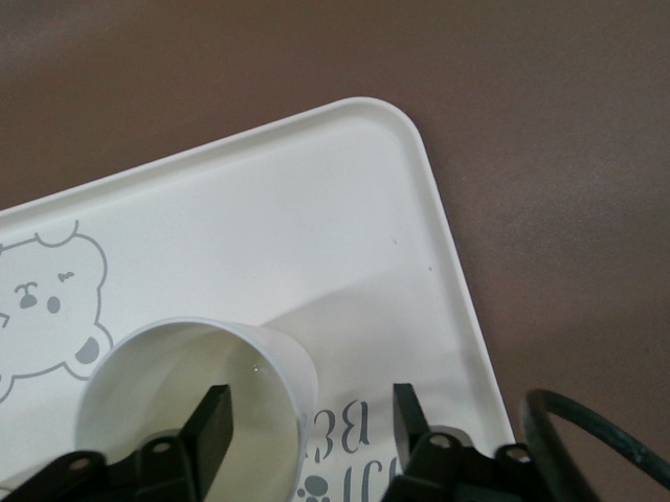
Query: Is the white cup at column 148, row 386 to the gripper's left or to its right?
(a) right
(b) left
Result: (b) left
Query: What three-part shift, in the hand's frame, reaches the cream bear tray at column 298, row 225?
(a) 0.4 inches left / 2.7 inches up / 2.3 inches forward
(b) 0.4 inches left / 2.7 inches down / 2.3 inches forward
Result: (a) 0.4 inches left / 2.7 inches up / 2.3 inches forward
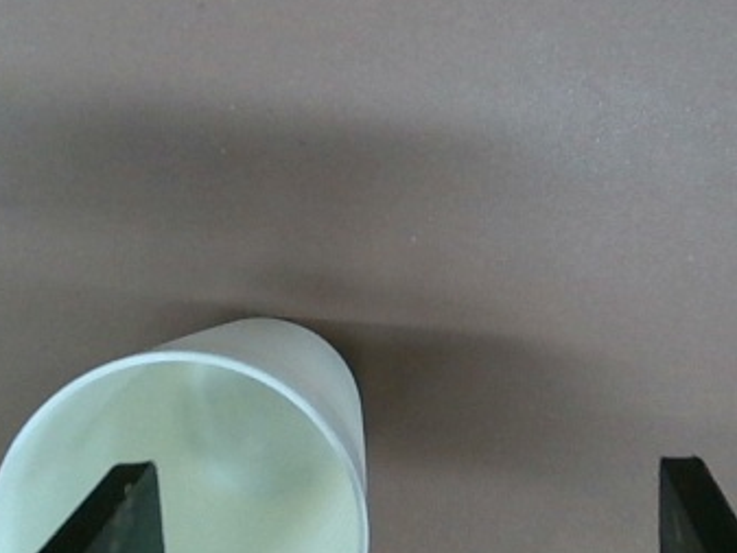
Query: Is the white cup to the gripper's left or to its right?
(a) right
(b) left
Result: (b) left
